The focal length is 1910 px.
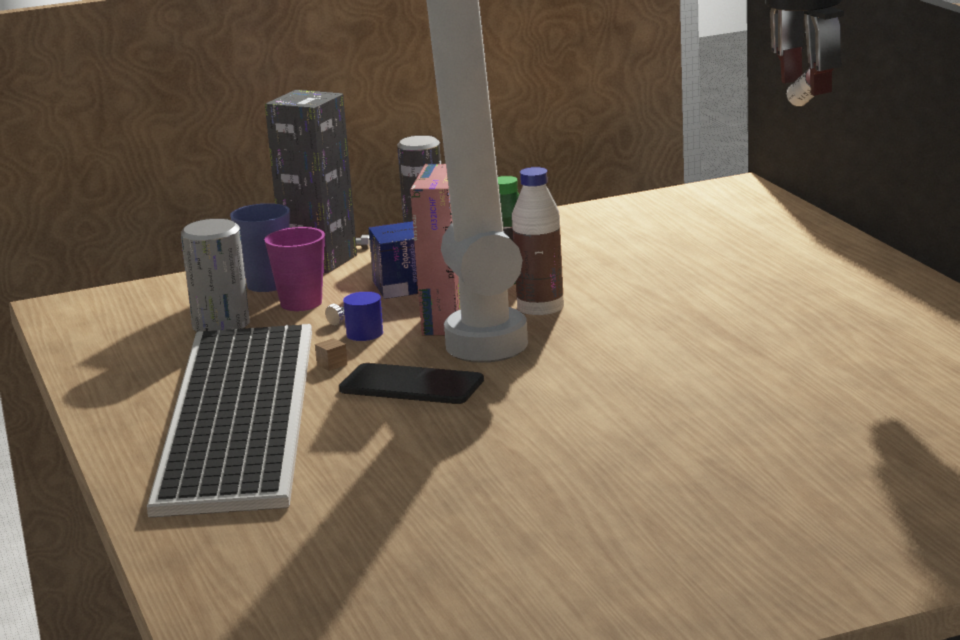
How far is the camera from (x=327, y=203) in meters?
2.33

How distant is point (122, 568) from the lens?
65.81 inches

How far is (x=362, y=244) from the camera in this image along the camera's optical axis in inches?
95.36

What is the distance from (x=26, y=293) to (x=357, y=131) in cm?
50.7

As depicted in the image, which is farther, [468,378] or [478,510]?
[468,378]

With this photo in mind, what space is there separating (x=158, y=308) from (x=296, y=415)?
1.372 feet

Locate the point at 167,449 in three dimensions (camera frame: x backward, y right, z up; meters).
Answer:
(-1.864, -0.305, -0.126)

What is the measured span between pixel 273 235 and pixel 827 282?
64.9 cm

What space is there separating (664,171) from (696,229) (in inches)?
18.40

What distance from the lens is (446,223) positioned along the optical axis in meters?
2.09

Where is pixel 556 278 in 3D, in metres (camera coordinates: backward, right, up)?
(-2.171, 0.087, 0.047)

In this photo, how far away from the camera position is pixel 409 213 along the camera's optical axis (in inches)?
94.72

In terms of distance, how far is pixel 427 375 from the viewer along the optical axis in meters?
2.01

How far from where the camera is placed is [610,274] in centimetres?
228.9

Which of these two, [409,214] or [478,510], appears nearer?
[478,510]

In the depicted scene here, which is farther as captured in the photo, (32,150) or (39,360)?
(32,150)

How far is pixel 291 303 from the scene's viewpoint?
2.23 meters
